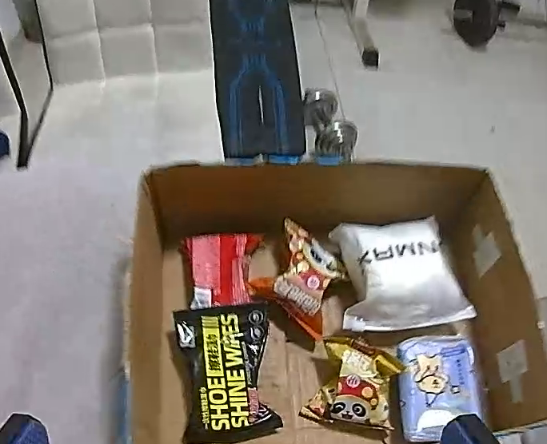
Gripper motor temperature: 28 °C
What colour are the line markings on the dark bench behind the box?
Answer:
blue
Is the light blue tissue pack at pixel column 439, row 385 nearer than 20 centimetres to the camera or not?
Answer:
nope
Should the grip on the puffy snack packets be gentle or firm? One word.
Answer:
gentle
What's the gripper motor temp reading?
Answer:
28 °C
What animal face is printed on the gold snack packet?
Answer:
a panda face
